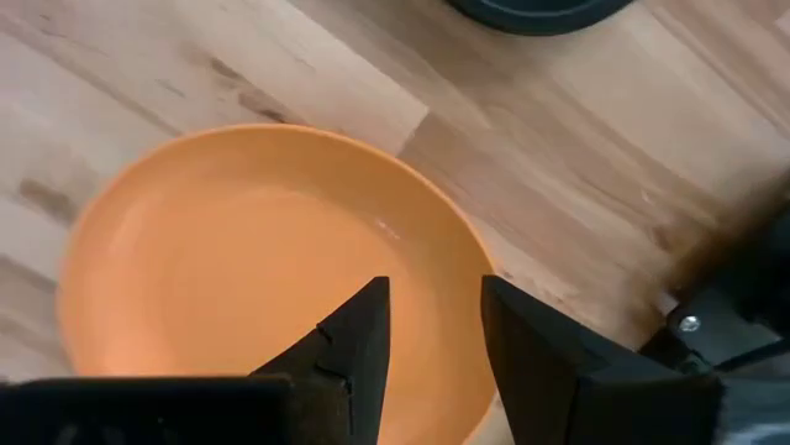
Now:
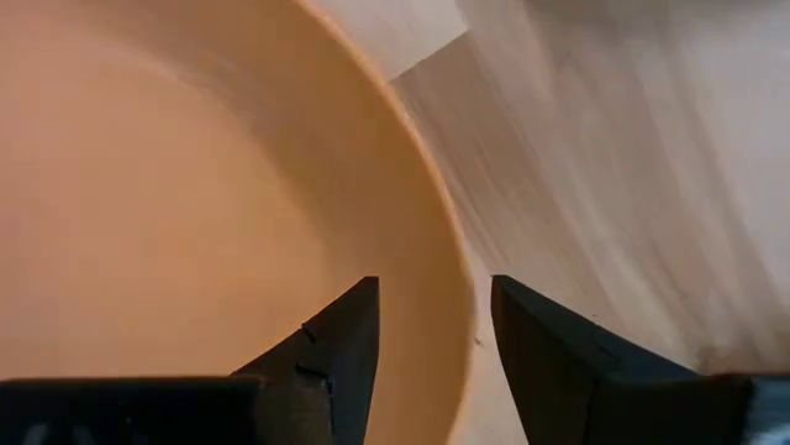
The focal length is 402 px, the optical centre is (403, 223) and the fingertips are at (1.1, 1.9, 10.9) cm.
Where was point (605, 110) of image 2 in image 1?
[521, 118]
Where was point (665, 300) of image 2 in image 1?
[614, 209]
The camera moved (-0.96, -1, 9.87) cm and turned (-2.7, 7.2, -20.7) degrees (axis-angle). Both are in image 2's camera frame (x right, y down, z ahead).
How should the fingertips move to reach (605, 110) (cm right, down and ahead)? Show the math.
Match in image 1: (521, 118)
Lens distortion: small
Without the rotation = (521, 118) rotated by (2.7, -7.2, 20.7) degrees = (502, 141)
Shift in x = 502 - 605 = -103 px
Pixels from centre = 502 - 403 = 99 px
Depth = (focal length * move right - pixels from centre * move ahead) / shift = (402 * (-0.96) - 99 * 9.87) / (-103) = (-385.92 - 977.13) / (-103) = -1363.05 / (-103) = 13.2 cm
Right of the camera = (x - centre x) * depth / focal length = (605 - 403) * 13.2 / 402 = 6.6 cm
Down from the camera = (y - centre y) * depth / focal length = (110 - 223) * 13.2 / 402 = -3.7 cm
Offset = (right, down, depth) - fingertips = (6.6, -3.7, 13.2) - (1.1, 1.9, 10.9) = (5.5, -5.6, 2.3) cm
Would closing now pinch that exact spot? no
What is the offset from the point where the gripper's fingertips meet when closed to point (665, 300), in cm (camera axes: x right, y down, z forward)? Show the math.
Match in image 1: (614, 209)
Lens distortion: small
Without the rotation = (614, 209) rotated by (2.7, -7.2, 20.7) degrees = (549, 254)
Shift in x = 549 - 665 = -116 px
Pixels from centre = 549 - 403 = 146 px
Depth = (focal length * move right - pixels from centre * move ahead) / shift = (402 * (-0.96) - 146 * 9.87) / (-116) = (-385.92 - 1441.02) / (-116) = -1826.94 / (-116) = 15.7 cm
Right of the camera = (x - centre x) * depth / focal length = (665 - 403) * 15.7 / 402 = 10.2 cm
Down from the camera = (y - centre y) * depth / focal length = (300 - 223) * 15.7 / 402 = 3.0 cm
Offset = (right, down, depth) - fingertips = (10.2, 3.0, 15.7) - (1.1, 1.9, 10.9) = (9.1, 1.1, 4.8) cm
Would closing now pinch that exact spot? no
